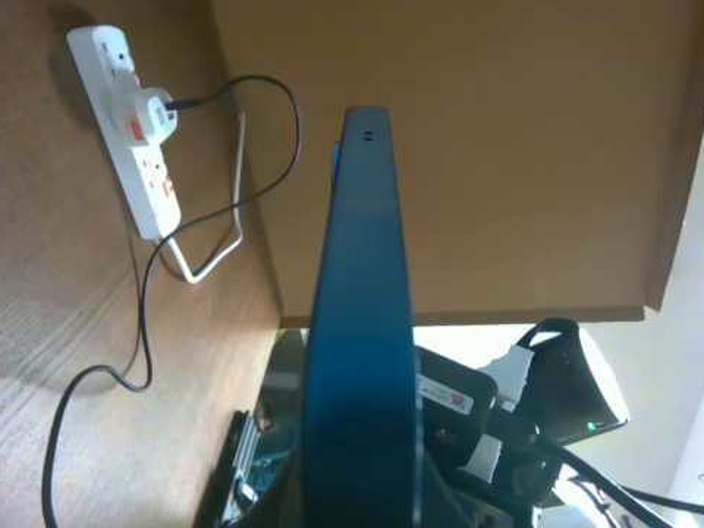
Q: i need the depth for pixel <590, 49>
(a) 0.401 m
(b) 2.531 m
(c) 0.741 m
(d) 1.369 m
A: c
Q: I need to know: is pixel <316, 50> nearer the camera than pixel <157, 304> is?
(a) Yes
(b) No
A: b
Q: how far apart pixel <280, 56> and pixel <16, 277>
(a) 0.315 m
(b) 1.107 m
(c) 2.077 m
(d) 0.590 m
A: d
